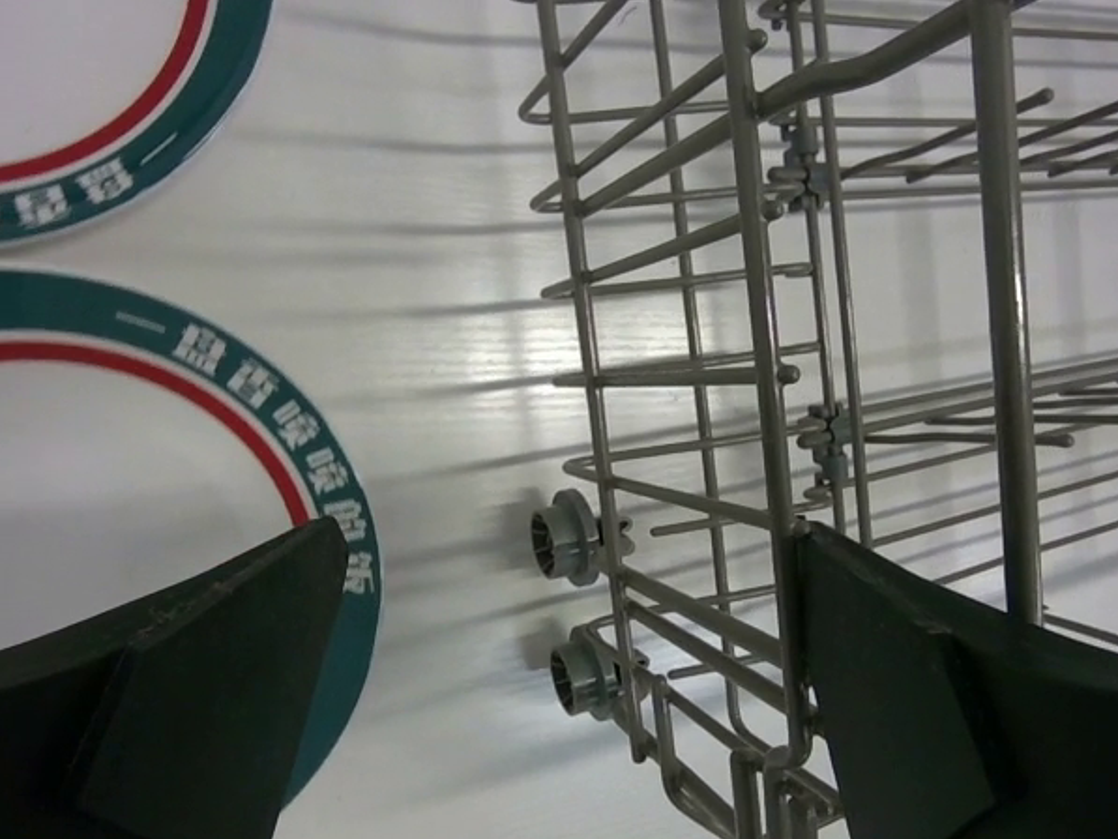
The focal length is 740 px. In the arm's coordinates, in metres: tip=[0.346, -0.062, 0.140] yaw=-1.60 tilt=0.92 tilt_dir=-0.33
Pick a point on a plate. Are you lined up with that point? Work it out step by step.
Plate: pixel (107, 87)
Going straight down, the gripper lands at: (445, 494)
Gap right in the image ≈ -0.103 m
Gap up in the image ≈ 0.127 m
Image right, in the arm's axes = (cos(yaw), sin(yaw)) = (cos(-1.60), sin(-1.60)) = (-0.029, -1.000)
Image up, in the arm's axes = (-sin(yaw), cos(yaw)) = (1.000, -0.029)
Move = gap right · image right + gap up · image up = -0.103 · (-0.029, -1.000) + 0.127 · (1.000, -0.029) = (0.130, 0.099) m
Target = tip + move = (0.346, -0.062) + (0.130, 0.099) = (0.476, 0.037) m
Length of the move = √(0.130² + 0.099²) = 0.163 m
Lined up (within 0.02 m)? 0.163 ≥ 0.02, so no
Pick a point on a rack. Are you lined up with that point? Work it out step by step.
Rack: pixel (832, 444)
Going straight down, the gripper lands at: (445, 494)
Gap right in the image ≈ 0.168 m
Gap up in the image ≈ 0.016 m
Image right, in the arm's axes = (cos(yaw), sin(yaw)) = (cos(-1.60), sin(-1.60)) = (-0.029, -1.000)
Image up, in the arm's axes = (-sin(yaw), cos(yaw)) = (1.000, -0.029)
Move = gap right · image right + gap up · image up = 0.168 · (-0.029, -1.000) + 0.016 · (1.000, -0.029) = (0.011, -0.168) m
Target = tip + move = (0.346, -0.062) + (0.011, -0.168) = (0.357, -0.230) m
Length of the move = √(0.011² + (-0.168)²) = 0.168 m
Lined up (within 0.02 m)? 0.168 ≥ 0.02, so no
